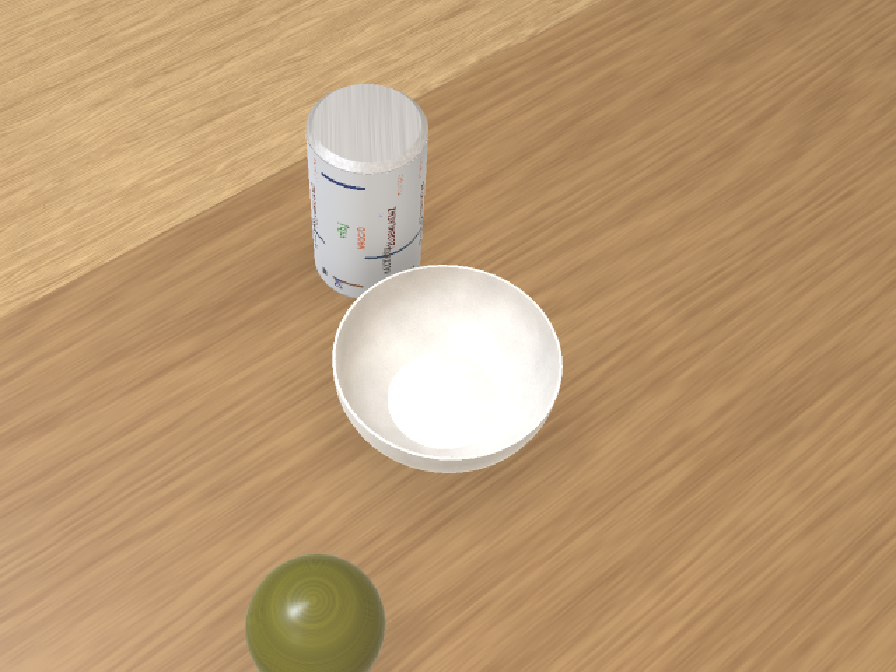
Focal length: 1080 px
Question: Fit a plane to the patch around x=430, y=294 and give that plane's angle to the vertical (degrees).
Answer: 23°

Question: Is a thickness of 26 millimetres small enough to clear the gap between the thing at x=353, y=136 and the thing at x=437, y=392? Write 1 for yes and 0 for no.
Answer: 0

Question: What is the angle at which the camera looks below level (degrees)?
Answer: 56°

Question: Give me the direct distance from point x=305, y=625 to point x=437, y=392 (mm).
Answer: 182 millimetres

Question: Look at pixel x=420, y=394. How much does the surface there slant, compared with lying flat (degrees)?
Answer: 0°

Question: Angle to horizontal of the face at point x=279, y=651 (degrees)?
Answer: 48°

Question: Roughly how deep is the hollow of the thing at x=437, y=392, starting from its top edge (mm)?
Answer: 46 millimetres

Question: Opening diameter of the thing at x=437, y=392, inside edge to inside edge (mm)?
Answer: 122 millimetres

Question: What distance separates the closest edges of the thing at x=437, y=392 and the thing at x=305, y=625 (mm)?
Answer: 62 millimetres

